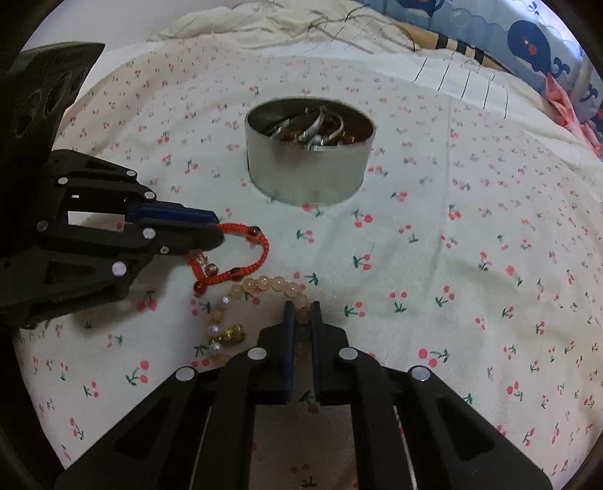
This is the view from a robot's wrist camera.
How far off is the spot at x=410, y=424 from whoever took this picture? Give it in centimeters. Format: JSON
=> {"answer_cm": 5.3}
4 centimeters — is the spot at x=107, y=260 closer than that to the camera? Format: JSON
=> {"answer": false}
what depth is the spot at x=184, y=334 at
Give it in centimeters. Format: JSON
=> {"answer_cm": 11.4}
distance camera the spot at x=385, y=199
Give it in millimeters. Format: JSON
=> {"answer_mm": 158}
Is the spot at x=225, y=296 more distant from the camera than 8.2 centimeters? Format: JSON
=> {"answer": true}
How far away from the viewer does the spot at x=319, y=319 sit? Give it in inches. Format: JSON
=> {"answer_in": 4.0}
